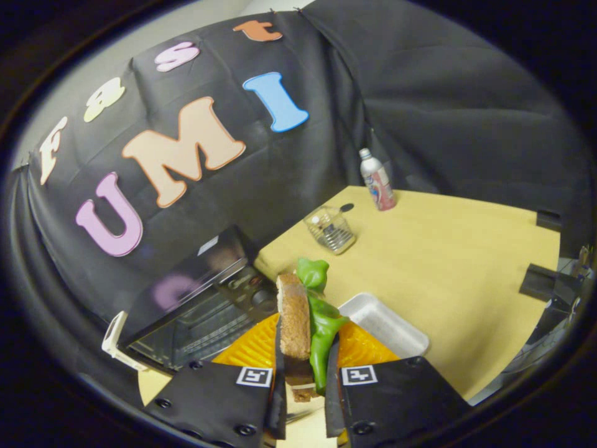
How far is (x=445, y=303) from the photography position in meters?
0.218

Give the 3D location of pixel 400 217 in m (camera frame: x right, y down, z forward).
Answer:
(0.250, -0.020, 0.455)

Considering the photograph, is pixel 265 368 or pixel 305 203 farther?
pixel 305 203

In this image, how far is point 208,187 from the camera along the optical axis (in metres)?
0.614

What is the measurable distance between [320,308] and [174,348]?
1.353 feet

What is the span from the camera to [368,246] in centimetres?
43.0

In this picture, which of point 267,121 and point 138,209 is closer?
point 138,209

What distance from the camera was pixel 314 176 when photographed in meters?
0.756

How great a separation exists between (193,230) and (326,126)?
0.661 m

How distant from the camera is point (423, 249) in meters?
0.333

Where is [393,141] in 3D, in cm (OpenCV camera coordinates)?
(43.5, -44.4, 79.9)

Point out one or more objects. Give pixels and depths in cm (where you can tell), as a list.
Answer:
- white tray (387, 323): 23.9 cm
- clear glass jar (331, 229)
- pale handle (114, 344)
- small bottle (377, 180): 47.9 cm
- sandwich (305, 317): 10.0 cm
- wooden table (452, 261): 27.0 cm

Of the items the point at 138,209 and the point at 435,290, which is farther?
the point at 138,209

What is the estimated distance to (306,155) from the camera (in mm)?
721

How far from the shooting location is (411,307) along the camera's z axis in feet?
0.815

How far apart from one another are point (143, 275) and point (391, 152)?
4.044 feet

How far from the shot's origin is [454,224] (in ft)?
1.094

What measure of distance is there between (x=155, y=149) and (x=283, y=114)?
0.472 metres
